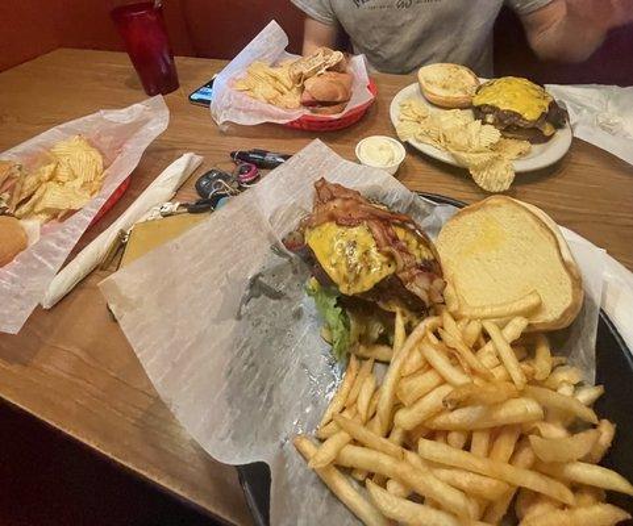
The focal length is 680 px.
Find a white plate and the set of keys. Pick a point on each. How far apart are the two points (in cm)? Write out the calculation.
White plate: pixel (520, 165), depth ≈ 71.6 cm
Set of keys: pixel (227, 182), depth ≈ 73.5 cm
Gap in the image plane ≈ 31.4 cm
Depth gap = 73.5 - 71.6 = 1.9 cm
Straight-line distance = sqrt(gap in the image plane^2 + depth gap^2) = sqrt(31.4^2 + 1.9^2) = 31.5 cm
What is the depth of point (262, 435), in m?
0.521
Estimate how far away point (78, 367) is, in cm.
60.1
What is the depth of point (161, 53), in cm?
88.2
